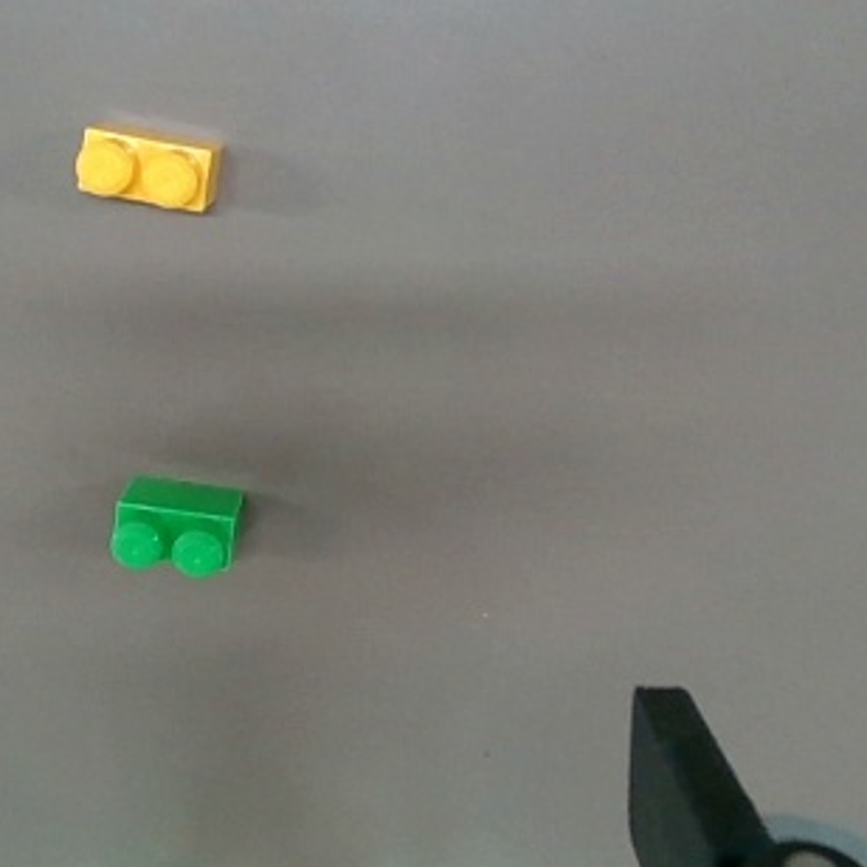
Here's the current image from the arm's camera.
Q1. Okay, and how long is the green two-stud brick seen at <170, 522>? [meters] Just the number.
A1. 0.063

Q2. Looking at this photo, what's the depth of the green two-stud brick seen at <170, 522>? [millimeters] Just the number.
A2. 574

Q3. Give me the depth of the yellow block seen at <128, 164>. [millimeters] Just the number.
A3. 529

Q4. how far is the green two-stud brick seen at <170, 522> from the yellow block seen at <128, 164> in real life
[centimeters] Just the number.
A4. 18.8

